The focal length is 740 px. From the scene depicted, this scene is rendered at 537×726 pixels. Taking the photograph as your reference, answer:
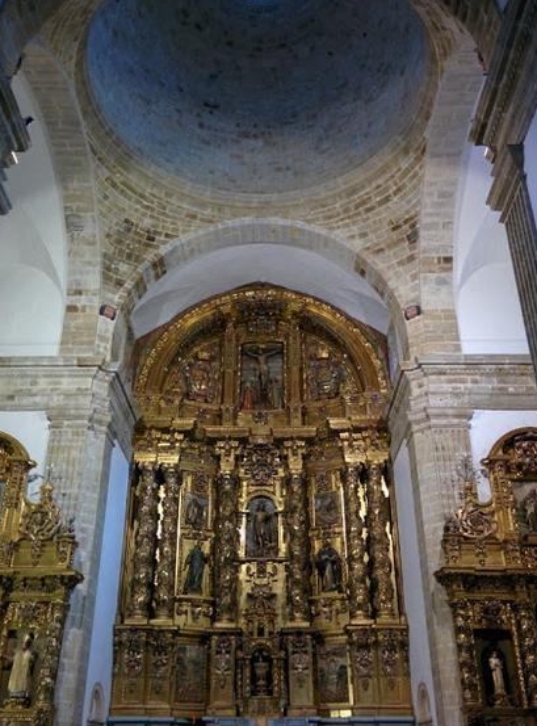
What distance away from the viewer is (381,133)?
13092 millimetres

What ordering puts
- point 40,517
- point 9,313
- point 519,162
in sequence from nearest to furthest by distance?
point 519,162 → point 40,517 → point 9,313

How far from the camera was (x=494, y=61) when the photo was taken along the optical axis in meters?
6.73

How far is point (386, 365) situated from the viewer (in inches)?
593

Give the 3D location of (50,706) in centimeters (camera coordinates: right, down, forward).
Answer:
(-285, 450, 967)

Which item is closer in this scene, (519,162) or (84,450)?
(519,162)

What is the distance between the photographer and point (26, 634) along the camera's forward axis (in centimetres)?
1026

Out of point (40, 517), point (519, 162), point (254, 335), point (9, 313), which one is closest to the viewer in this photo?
point (519, 162)

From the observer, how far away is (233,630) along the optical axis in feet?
42.7

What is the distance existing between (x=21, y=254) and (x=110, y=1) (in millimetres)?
4354

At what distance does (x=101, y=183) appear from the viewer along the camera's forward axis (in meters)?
12.8

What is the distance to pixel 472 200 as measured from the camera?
12.4 m

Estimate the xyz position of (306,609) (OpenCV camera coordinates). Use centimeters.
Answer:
(68, 442, 1326)

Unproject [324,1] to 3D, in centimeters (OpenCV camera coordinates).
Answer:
(103, -661, 1372)

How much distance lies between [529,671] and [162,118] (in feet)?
35.6

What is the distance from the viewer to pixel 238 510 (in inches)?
564

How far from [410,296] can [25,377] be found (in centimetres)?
665

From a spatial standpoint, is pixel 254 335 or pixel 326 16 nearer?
pixel 326 16

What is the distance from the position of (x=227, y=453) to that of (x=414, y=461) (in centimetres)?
427

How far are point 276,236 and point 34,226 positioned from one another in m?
4.36

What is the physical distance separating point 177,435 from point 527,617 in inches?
280

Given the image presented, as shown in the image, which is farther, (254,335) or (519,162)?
(254,335)

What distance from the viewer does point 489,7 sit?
694cm
